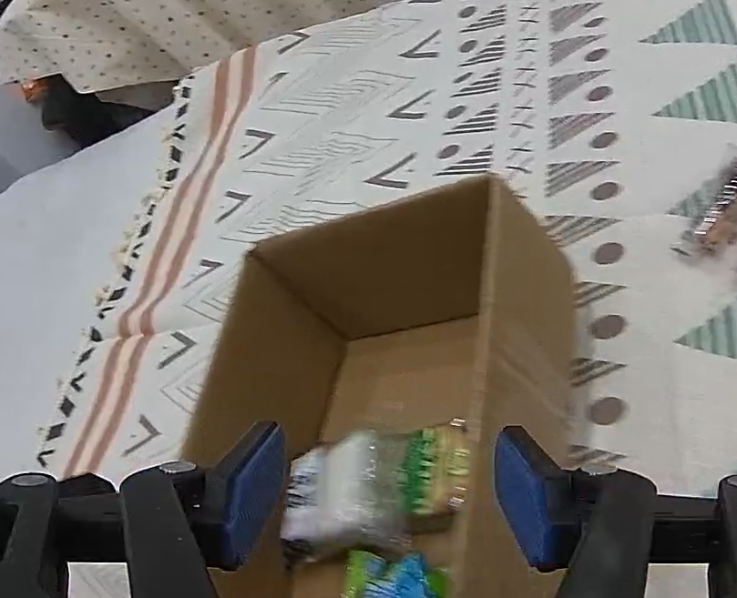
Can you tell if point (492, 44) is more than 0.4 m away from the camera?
Yes
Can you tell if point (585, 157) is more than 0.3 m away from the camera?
Yes
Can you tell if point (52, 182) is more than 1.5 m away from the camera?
No
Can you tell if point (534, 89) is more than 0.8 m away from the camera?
No
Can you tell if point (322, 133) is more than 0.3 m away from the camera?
Yes
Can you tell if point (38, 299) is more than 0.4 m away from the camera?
Yes
